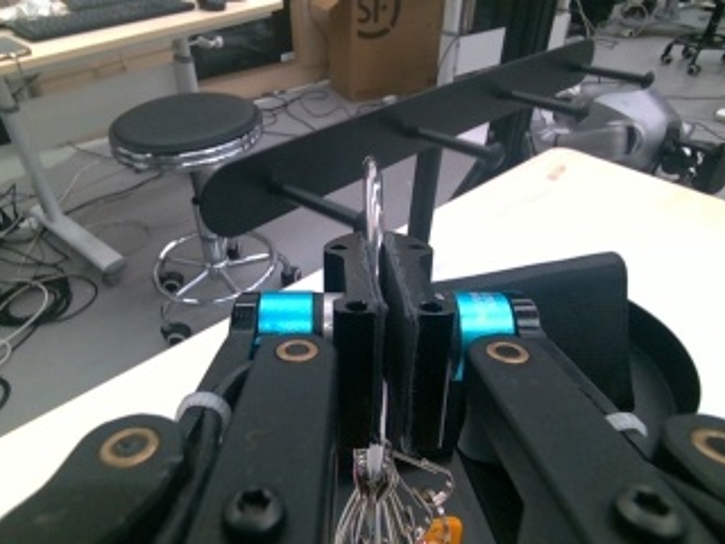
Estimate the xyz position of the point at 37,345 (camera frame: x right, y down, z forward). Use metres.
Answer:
(-0.825, 0.187, 1.189)

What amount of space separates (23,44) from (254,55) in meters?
1.643

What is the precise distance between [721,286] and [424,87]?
2.421 meters

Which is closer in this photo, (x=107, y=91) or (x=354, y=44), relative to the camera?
(x=107, y=91)

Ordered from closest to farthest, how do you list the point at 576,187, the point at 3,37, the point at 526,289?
the point at 526,289, the point at 576,187, the point at 3,37

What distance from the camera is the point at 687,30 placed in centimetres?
321.1

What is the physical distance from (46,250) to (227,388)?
1.720 metres

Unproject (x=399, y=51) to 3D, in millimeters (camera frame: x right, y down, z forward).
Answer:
(182, -1098, 2456)

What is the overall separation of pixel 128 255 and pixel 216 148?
0.731 m

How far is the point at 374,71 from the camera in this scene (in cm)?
247.6

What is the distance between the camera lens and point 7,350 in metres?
1.170

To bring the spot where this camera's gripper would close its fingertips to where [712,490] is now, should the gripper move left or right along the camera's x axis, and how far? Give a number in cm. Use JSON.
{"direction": "right", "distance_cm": 3.5}

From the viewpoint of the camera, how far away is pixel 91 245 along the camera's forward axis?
4.568 ft

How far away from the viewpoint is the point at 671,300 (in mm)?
399

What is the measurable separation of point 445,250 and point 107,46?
1026mm

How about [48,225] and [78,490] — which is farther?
[48,225]

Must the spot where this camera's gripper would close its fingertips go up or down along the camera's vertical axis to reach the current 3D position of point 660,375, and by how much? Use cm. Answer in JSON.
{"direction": "down", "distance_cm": 5.9}

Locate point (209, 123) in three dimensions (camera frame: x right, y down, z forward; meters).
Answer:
(-0.313, -0.303, 0.985)

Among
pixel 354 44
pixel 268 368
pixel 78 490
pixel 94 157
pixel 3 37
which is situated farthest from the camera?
pixel 354 44

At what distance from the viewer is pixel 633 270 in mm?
428

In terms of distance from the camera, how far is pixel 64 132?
4.811 ft

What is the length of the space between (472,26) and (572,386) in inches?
90.43

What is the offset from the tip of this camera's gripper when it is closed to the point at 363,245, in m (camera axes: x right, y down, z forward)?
(-0.002, -0.014, 0.007)

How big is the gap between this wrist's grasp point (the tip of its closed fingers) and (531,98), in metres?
0.156

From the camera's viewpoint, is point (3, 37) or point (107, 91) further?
point (107, 91)

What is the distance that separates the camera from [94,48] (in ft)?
3.447

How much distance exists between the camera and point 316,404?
63mm
